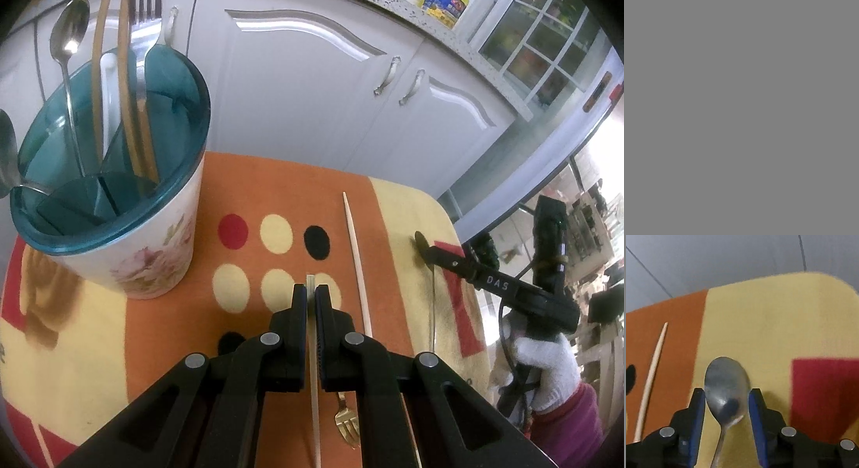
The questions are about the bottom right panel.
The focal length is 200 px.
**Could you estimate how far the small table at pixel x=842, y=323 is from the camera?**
14.4cm.

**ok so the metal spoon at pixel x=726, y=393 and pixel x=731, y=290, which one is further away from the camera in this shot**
Pixel x=731, y=290.

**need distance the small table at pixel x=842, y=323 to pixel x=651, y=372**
18.2cm.

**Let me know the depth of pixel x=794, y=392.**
13.5cm.

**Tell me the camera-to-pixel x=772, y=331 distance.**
16.3cm.

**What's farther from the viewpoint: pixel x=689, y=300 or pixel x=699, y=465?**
Pixel x=689, y=300.

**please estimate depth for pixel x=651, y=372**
18.1cm.

